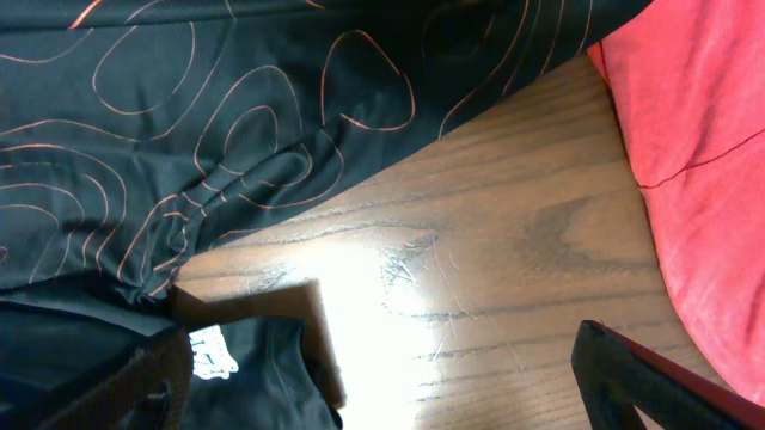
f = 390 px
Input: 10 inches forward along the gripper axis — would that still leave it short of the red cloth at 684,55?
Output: no
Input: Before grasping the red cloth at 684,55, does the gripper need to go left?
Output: no
